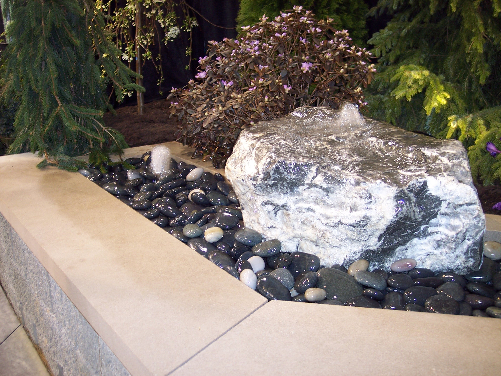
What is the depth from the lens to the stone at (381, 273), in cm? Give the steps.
Edges: (373, 270), (387, 280)
Physical size parallel to the image plane ~ 5.5 cm
Size in the image = sqrt((387 - 373)**2 + (280 - 270)**2) = 17 px
Focal length ~ 560 px
Depth = focal length * physical size / size in the image = 560 * 5.5 / 17 = 181.2 cm
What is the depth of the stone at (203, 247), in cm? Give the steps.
Edges: (190, 238), (210, 252)
Physical size parallel to the image plane ~ 8.5 cm
Size in the image = sqrt((210 - 190)**2 + (252 - 238)**2) = 24 px
Depth = focal length * physical size / size in the image = 560 * 8.5 / 24 = 198.3 cm
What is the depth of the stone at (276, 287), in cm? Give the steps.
Edges: (261, 276), (289, 300)
Physical size parallel to the image plane ~ 11.0 cm
Size in the image = sqrt((289 - 261)**2 + (300 - 276)**2) = 37 px
Depth = focal length * physical size / size in the image = 560 * 11.0 / 37 = 166.5 cm
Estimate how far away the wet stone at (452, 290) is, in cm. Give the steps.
Edges: (436, 288), (464, 298)
Physical size parallel to the image plane ~ 7.9 cm
Size in the image = sqrt((464 - 436)**2 + (298 - 288)**2) = 30 px
Depth = focal length * physical size / size in the image = 560 * 7.9 / 30 = 147.5 cm
